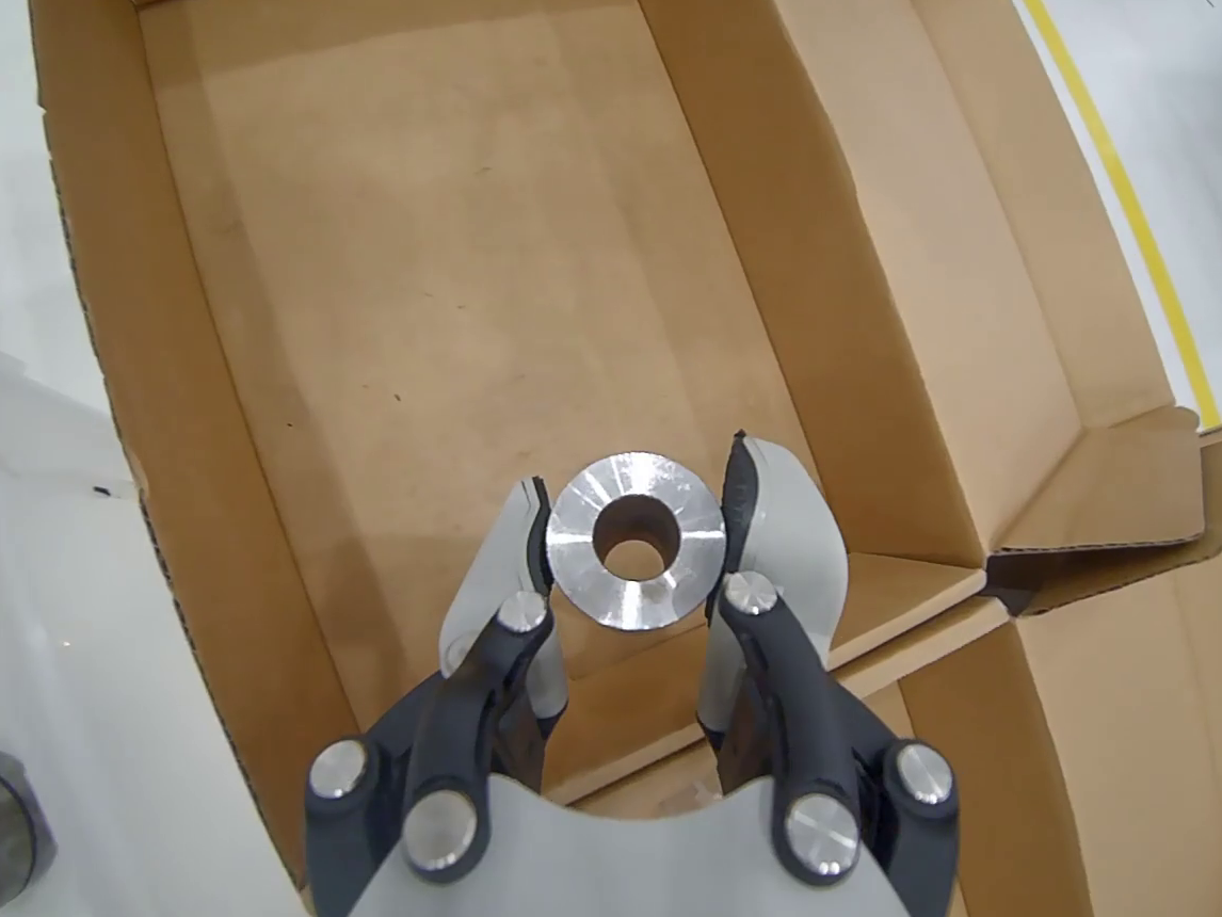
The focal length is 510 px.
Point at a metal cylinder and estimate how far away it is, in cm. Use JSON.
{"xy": [636, 495], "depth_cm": 11.2}
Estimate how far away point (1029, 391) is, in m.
0.23
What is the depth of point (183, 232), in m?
0.17
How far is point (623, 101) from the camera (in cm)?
21.4
